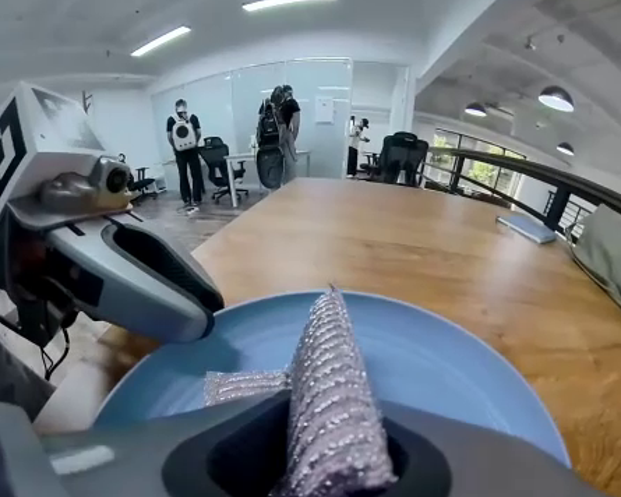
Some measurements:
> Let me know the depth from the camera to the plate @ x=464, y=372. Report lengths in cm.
10.3
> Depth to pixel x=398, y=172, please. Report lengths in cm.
229.5
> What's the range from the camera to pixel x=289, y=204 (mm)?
476
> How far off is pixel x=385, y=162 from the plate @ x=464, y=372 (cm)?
260.9
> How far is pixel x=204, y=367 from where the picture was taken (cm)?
11.2
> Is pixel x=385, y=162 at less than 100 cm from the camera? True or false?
False.
